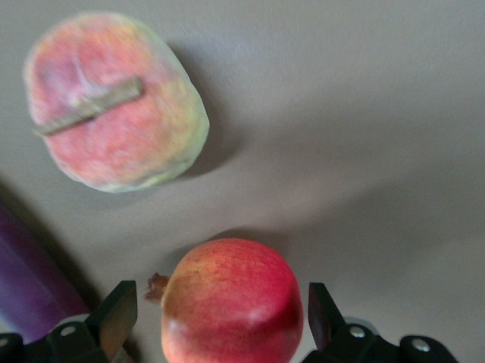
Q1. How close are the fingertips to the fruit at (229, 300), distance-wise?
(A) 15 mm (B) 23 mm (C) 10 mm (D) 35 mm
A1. D

